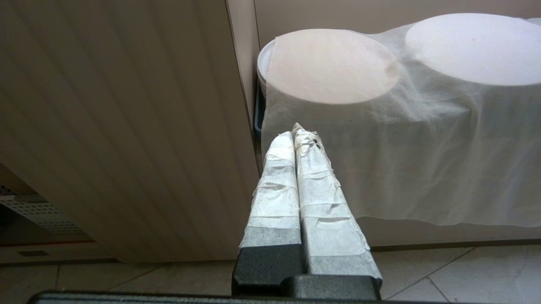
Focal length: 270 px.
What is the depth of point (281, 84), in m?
0.427
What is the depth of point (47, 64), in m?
0.318
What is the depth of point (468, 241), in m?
0.675
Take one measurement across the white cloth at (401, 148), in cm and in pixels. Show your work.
Physical span ≈ 38.7 cm
Edge pixels: (401, 27), (401, 219)
Apparent span = 219 - 27 = 192 px
